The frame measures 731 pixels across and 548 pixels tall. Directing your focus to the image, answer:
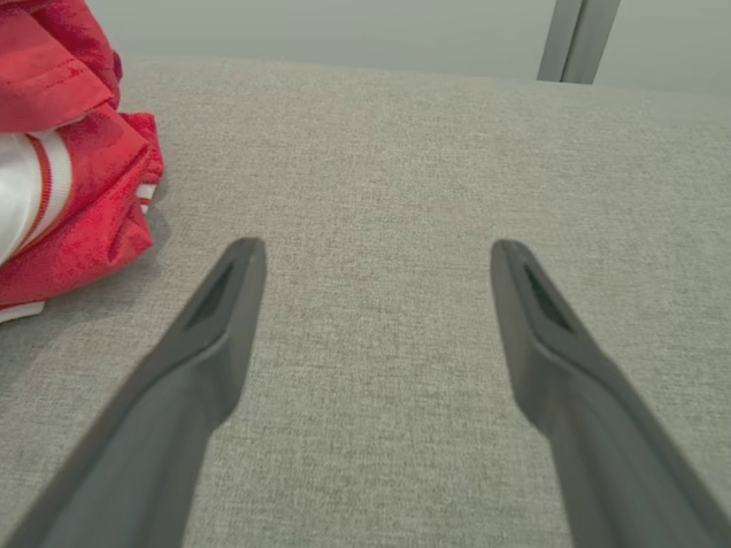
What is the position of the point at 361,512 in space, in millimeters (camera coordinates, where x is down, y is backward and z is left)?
(72, -175, 1)

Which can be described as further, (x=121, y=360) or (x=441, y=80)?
(x=441, y=80)

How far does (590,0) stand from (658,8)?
3.23 inches

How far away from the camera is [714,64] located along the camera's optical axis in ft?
2.238

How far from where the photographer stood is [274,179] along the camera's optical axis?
0.286 m

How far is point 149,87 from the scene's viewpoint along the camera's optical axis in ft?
1.199

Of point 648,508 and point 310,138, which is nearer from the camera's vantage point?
point 648,508

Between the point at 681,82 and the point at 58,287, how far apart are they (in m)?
0.759

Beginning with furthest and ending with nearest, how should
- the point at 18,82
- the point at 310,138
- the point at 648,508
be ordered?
the point at 310,138 > the point at 18,82 > the point at 648,508

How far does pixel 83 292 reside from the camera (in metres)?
0.226

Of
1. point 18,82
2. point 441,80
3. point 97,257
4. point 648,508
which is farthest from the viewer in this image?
point 441,80

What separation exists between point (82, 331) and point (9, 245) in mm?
47

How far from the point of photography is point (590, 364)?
7.6cm

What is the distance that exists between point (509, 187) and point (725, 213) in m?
0.110

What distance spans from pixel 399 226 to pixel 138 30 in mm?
579

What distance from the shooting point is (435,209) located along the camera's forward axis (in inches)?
10.74

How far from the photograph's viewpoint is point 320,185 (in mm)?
283

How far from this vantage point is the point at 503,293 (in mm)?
95

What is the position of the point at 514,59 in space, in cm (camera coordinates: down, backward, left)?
(-27.0, -68.6, -18.8)

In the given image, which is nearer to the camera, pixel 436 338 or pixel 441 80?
pixel 436 338

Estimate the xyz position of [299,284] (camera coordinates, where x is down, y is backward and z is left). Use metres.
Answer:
(0.004, -0.235, 0.027)

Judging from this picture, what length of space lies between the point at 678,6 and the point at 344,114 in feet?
1.735

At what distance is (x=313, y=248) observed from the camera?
250mm
